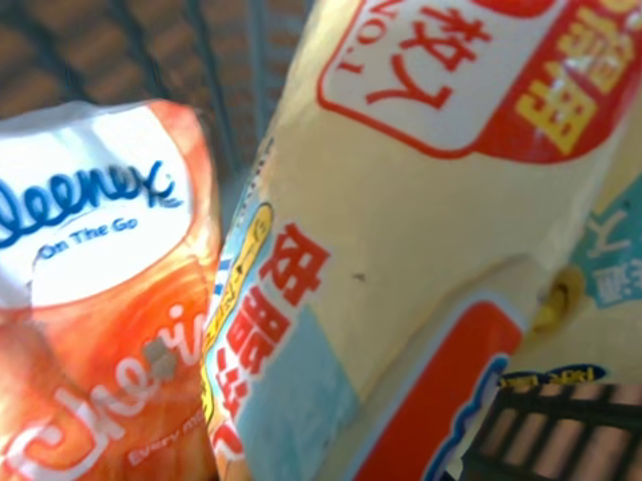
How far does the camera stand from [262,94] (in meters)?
0.291

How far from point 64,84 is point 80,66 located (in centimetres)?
1.1

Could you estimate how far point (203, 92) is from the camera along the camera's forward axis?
259 millimetres

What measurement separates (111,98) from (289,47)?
4.15 inches

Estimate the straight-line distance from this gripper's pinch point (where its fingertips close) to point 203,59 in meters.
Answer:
0.210

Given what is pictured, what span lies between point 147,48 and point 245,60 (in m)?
0.067

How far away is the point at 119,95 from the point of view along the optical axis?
212 mm

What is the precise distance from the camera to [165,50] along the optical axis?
0.712ft

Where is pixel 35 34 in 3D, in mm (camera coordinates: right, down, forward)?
(-108, -78, 163)

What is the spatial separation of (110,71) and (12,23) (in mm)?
46

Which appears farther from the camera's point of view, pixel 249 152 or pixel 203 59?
pixel 249 152

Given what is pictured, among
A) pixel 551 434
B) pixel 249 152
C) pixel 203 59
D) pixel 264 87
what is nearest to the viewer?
pixel 551 434

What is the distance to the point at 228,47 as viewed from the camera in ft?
0.806

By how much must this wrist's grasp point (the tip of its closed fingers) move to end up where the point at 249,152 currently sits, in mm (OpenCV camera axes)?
(-56, -102, 245)

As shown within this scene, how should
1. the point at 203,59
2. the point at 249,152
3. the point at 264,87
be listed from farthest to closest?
1. the point at 249,152
2. the point at 264,87
3. the point at 203,59

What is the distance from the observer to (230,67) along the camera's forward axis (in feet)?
0.850

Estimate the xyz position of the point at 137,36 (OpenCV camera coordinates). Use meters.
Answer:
(-0.084, -0.094, 0.199)

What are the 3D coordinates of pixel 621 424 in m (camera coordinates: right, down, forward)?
(0.110, 0.067, 0.156)

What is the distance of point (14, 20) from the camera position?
6.10 inches

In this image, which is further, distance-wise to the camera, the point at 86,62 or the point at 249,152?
the point at 249,152

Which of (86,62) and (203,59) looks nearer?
(86,62)

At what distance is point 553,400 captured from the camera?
19.3cm

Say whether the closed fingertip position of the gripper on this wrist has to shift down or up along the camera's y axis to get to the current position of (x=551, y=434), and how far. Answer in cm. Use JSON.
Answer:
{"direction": "down", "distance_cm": 4.8}

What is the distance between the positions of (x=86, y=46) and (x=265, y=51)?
0.346 ft

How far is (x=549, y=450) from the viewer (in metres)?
0.177

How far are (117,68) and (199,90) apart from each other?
59 mm
